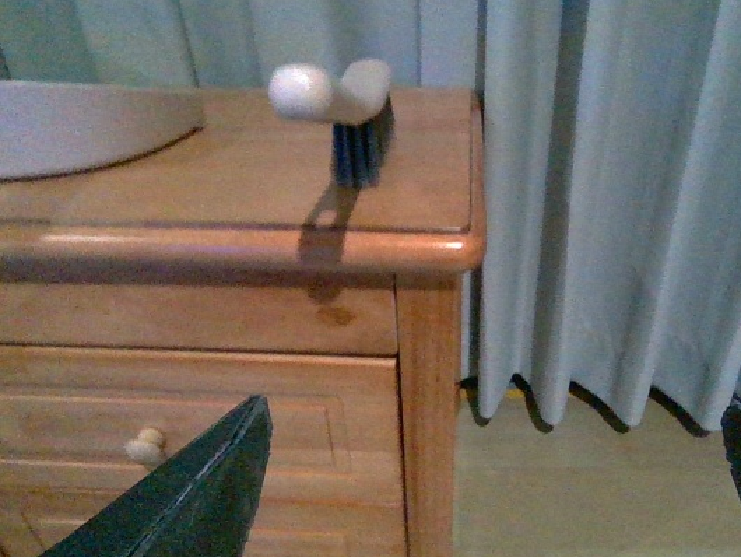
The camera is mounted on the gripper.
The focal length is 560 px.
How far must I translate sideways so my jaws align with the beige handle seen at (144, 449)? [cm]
22.8 cm to the left.
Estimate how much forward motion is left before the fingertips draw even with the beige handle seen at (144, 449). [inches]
8.4 in.
